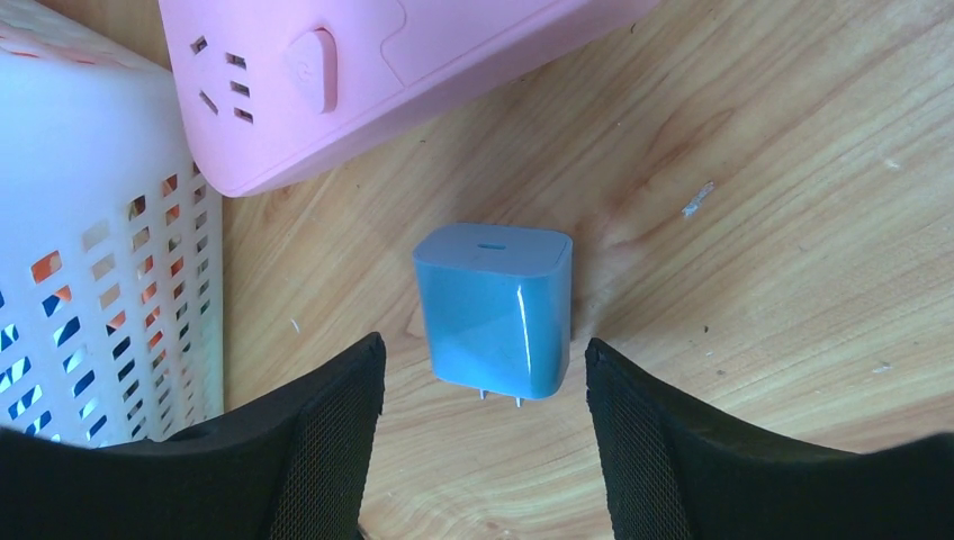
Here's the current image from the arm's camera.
Input: How far is the white lattice basket at pixel [101, 259] displaced sideways from the gripper fingers?
Output: Left 9.6 cm
Input: The distance from the gripper fingertips to the matte pink power strip at pixel [450, 56] is what?
Output: 8.8 cm
Input: How far away does the small blue charger at pixel [495, 309] sit from the point where this was shot?
Output: 12.5 cm
Input: How far is the small blue charger at pixel [495, 309] laterally from where the fingertips are?
Output: Right 0.3 cm
